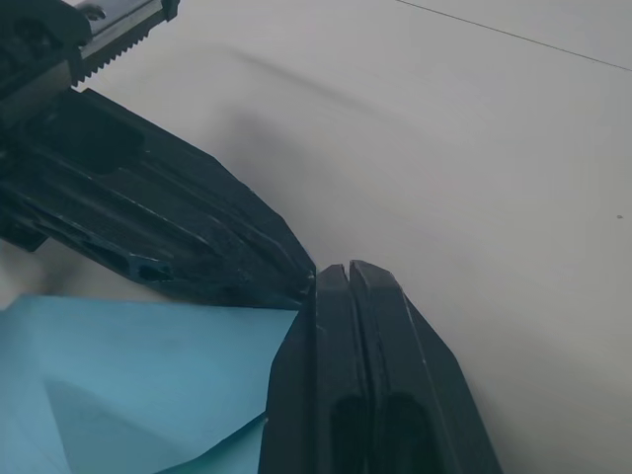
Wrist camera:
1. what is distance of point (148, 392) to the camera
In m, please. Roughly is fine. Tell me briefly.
The camera is 0.08 m from point (148, 392).
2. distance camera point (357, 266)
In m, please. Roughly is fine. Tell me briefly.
0.08 m.
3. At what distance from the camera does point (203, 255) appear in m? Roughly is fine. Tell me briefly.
Roughly 0.09 m.
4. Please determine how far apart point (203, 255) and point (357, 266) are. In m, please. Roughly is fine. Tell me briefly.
It comes to 0.03 m.
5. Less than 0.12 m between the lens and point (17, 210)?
Yes
